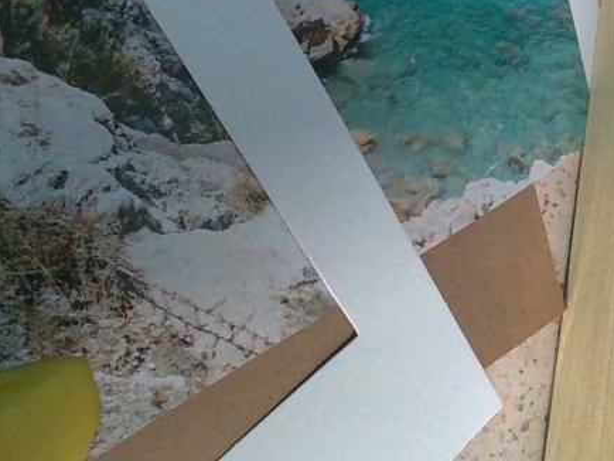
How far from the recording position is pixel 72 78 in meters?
0.109

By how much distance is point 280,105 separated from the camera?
0.413 feet

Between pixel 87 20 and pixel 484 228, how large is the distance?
113 mm

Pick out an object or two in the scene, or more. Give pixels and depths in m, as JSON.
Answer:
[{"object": "brown backing board", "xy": [501, 275], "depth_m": 0.160}]

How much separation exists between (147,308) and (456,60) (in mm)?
100

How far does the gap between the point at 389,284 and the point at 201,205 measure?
0.053 m

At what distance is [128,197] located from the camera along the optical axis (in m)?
0.115

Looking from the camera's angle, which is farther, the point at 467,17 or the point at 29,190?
the point at 467,17

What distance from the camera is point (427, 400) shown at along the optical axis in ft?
0.498

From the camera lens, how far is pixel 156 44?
114mm

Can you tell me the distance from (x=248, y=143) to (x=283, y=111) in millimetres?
11

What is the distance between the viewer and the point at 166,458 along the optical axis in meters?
0.124

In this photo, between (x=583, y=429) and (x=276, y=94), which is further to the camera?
(x=583, y=429)

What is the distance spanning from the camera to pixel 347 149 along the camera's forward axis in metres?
0.134

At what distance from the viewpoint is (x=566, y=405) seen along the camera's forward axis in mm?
174

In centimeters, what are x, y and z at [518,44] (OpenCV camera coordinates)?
(6.3, -5.5, 15.4)

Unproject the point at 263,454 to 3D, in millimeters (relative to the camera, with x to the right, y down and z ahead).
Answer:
(-10, 52, 134)
